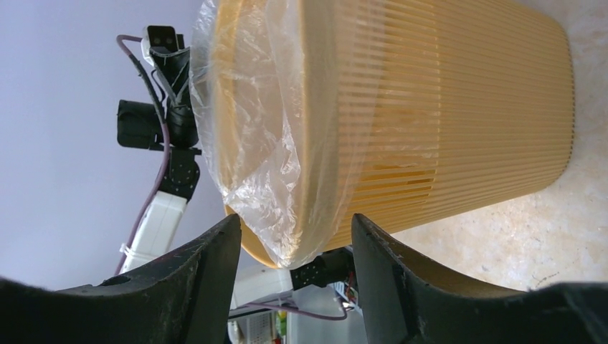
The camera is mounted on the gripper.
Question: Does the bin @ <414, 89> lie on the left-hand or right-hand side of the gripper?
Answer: right

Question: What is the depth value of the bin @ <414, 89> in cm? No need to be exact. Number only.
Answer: 20

